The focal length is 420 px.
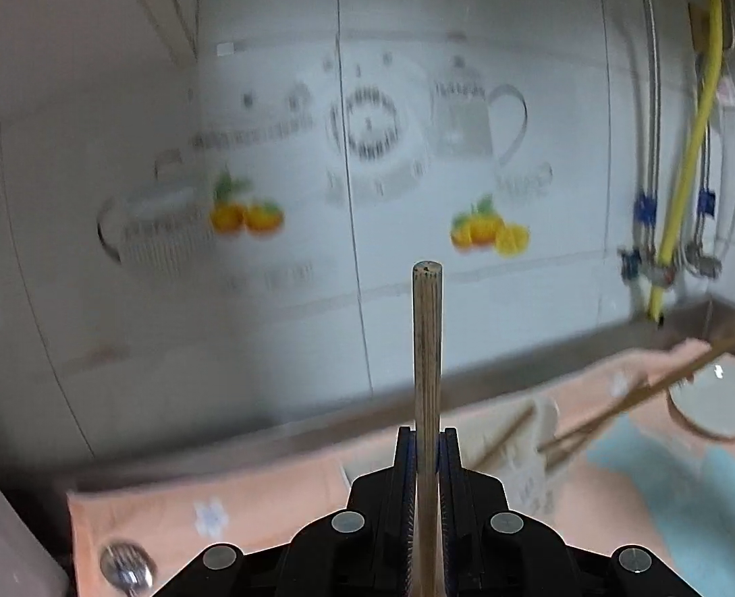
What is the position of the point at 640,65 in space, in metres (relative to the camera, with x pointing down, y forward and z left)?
(-0.328, 0.404, -0.347)

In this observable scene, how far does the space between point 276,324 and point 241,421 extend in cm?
11.3

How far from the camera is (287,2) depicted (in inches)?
11.58

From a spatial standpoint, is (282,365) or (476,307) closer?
(282,365)

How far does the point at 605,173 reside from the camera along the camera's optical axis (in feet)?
1.448

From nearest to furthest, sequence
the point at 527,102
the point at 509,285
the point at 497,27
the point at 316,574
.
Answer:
the point at 316,574 → the point at 497,27 → the point at 527,102 → the point at 509,285

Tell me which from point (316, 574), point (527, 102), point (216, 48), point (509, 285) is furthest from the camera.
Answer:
point (509, 285)

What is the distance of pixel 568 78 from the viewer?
387 millimetres

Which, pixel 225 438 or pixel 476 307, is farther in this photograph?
pixel 476 307

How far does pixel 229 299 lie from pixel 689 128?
0.669m

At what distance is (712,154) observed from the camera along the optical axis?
48.8 centimetres

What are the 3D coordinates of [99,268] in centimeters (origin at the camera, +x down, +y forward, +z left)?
(-3.3, 32.0, 24.4)

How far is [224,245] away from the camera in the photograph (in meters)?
0.351

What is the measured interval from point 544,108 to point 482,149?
0.315 ft

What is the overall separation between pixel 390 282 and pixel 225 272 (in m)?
0.158

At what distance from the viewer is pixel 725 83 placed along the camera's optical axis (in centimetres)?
40.1

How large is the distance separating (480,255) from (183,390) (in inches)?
13.23

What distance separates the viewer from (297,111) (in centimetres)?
33.2

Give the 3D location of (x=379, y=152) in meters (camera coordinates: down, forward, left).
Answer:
(-0.133, 0.365, -0.008)

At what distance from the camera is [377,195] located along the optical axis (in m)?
0.378

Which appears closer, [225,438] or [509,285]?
[225,438]

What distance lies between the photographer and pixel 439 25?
0.336 metres

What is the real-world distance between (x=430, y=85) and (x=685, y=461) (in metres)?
0.532
